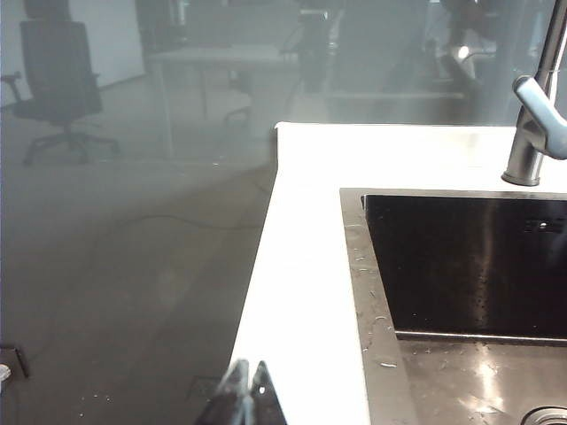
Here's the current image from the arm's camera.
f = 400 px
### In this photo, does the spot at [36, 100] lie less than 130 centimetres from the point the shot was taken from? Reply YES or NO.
YES

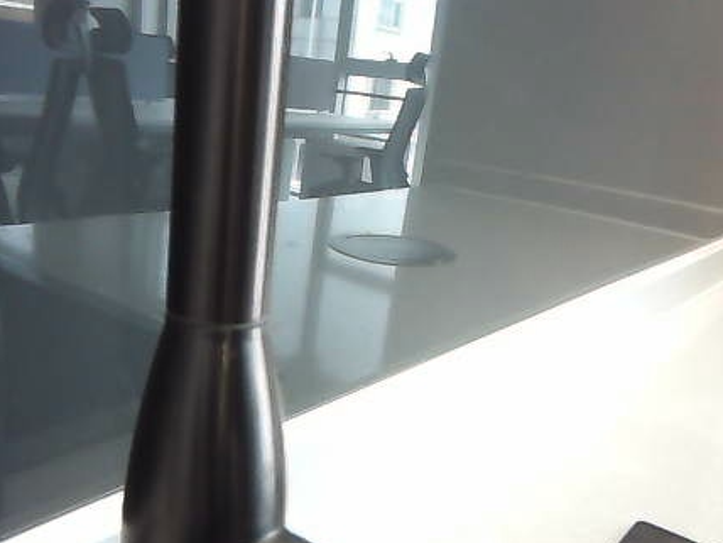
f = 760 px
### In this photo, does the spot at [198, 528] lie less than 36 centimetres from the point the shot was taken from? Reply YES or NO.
YES

